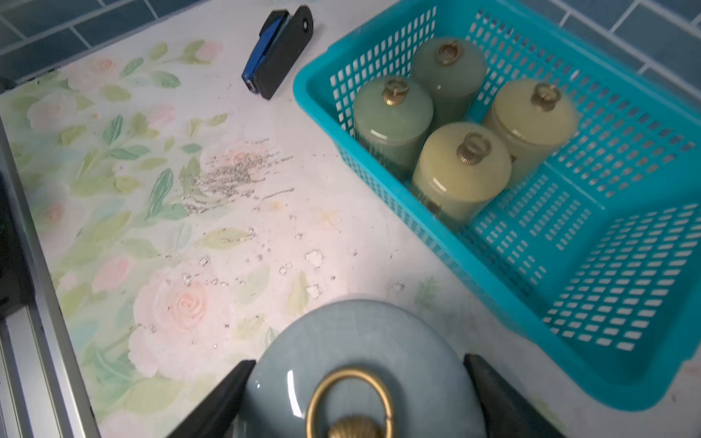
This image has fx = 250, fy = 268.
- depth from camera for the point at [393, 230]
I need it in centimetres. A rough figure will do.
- 30 centimetres.
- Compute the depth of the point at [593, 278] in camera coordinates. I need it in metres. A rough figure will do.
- 0.25 metres.
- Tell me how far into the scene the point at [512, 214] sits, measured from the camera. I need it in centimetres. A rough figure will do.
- 30 centimetres.
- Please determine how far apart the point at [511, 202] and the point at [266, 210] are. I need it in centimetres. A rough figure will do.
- 31 centimetres.
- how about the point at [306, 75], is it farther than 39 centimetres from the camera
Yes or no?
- No.
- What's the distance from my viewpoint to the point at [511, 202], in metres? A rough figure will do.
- 0.31 metres.
